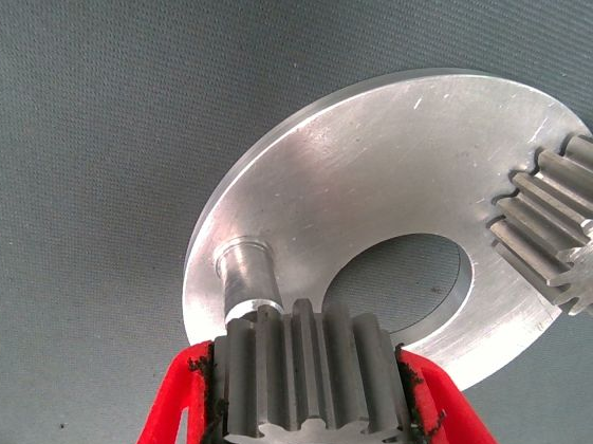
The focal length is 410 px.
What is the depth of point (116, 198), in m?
0.11
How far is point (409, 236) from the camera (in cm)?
13.3
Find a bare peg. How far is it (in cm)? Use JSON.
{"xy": [247, 277], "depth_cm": 10.7}
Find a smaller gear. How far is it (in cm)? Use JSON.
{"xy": [311, 396], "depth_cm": 7.3}
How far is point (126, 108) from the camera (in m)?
0.10
